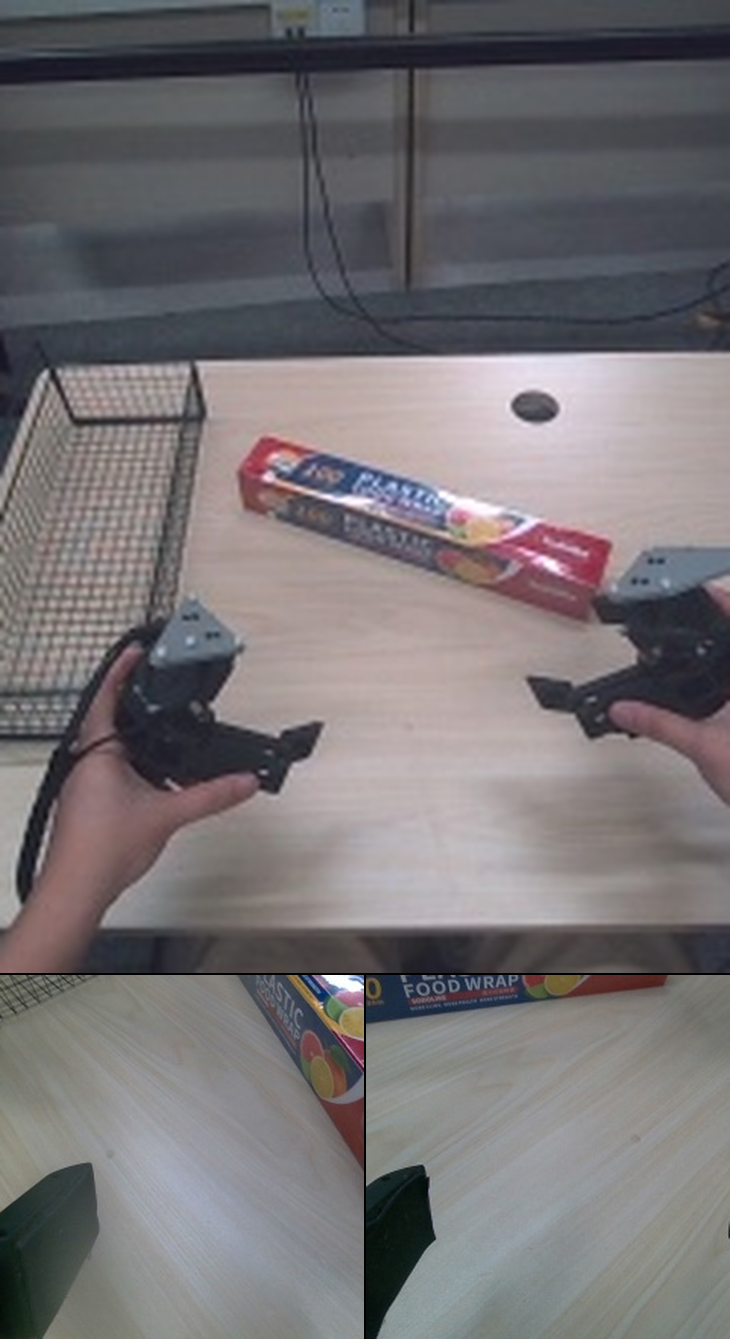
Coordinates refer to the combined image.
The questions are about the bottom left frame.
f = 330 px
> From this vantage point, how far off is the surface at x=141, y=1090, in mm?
Estimated at 252 mm.
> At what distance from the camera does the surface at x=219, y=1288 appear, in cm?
Estimated at 17 cm.
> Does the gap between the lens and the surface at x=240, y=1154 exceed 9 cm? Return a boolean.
True
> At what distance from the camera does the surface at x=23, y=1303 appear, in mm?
65 mm or so.
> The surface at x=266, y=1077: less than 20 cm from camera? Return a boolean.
False
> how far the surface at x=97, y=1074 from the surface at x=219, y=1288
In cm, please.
approx 19 cm
